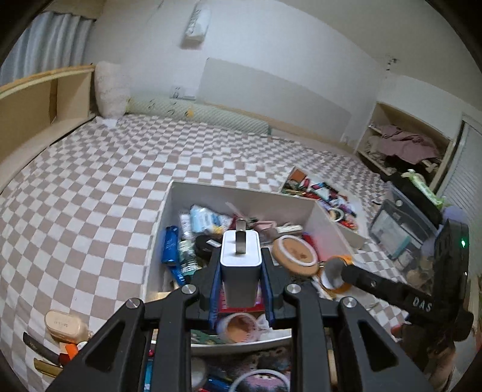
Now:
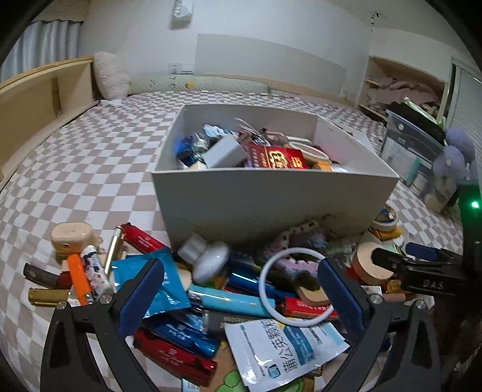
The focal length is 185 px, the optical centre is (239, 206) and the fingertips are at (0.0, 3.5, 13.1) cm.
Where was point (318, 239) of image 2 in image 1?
[283, 362]
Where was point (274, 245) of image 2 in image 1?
[244, 365]
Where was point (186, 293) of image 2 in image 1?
out of view
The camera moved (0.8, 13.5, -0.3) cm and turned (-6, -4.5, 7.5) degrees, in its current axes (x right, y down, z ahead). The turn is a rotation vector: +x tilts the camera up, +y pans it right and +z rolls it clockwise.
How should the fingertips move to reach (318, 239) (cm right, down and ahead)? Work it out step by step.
Match in image 1: (283, 362)
Lens distortion: too large to triangulate
Depth ≈ 18.7 cm
Right of the camera ≈ 8.6 cm
Down from the camera ≈ 3.6 cm
From the fingertips = (right, down, depth) - fingertips = (8.6, 3.6, 18.7) - (0.0, 3.5, 13.1) = (8.6, 0.1, 5.6) cm
Is that point where the fingertips would close? no
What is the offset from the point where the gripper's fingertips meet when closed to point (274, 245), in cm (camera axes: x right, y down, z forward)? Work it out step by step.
Match in image 1: (244, 365)
Lens distortion: too large to triangulate
Depth ≈ 18.7 cm
Right of the camera = (x - centre x) × depth / focal length = (274 - 239) × 18.7 / 185 = 3.5 cm
Down from the camera = (y - centre y) × depth / focal length = (245 - 206) × 18.7 / 185 = 3.9 cm
From the fingertips = (right, down, depth) - fingertips = (3.5, 3.9, 18.7) - (0.0, 3.5, 13.1) = (3.5, 0.4, 5.6) cm
Is that point where the fingertips would close? no
